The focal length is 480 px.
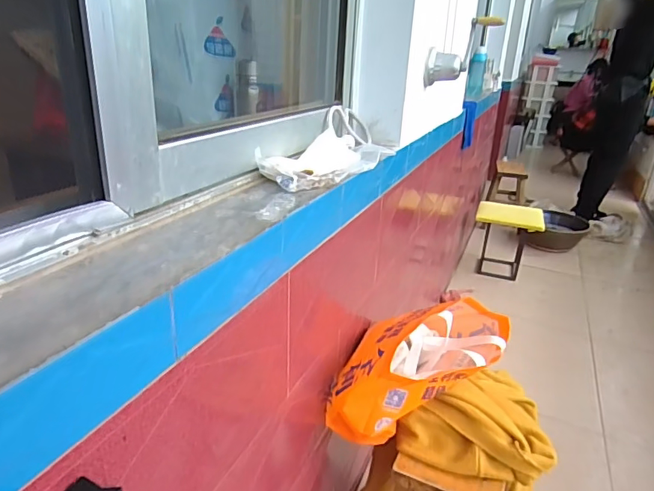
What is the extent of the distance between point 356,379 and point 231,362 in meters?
0.31

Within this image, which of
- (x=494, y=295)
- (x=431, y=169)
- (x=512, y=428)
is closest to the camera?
(x=512, y=428)

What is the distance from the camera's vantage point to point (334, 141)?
0.87 meters

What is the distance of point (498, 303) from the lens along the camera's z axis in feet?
7.06

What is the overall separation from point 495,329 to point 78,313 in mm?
795

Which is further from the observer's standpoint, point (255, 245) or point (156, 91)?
point (156, 91)

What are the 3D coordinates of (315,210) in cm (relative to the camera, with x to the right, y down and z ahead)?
(-1.6, -4.8, 65.7)

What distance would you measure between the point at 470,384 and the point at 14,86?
1508 mm

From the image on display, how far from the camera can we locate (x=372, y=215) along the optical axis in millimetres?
902

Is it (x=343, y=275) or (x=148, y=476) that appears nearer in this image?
(x=148, y=476)

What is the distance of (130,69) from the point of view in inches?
18.11

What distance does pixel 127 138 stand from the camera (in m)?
0.47

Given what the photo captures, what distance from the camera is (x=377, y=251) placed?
987 mm

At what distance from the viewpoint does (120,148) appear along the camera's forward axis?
46.7cm

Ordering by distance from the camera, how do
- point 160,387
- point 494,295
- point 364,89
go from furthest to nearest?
point 494,295
point 364,89
point 160,387

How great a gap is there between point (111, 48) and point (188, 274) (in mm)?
220

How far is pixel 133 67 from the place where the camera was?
46.2cm

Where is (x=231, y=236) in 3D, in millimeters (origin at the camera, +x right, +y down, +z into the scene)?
(-103, -10, 513)

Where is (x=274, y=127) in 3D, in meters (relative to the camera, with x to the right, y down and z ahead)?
(-0.081, -0.181, 0.736)

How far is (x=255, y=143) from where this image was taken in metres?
0.69

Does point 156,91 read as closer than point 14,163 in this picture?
Yes

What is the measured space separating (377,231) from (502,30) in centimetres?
198.7

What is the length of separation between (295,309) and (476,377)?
47.8 centimetres
